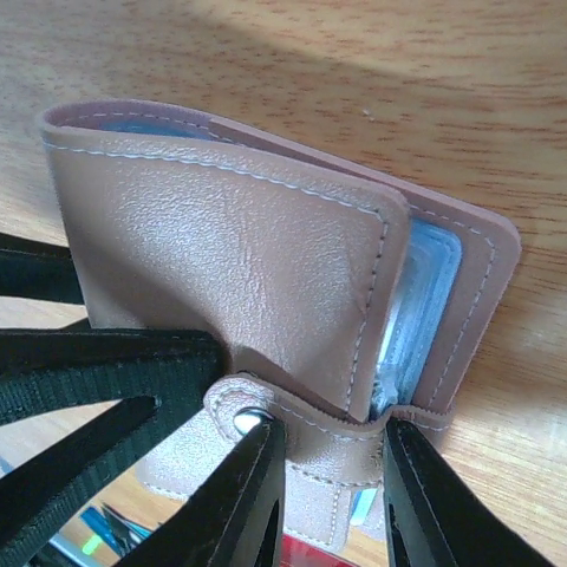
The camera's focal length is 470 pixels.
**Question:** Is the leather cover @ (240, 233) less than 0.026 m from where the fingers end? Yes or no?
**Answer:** No

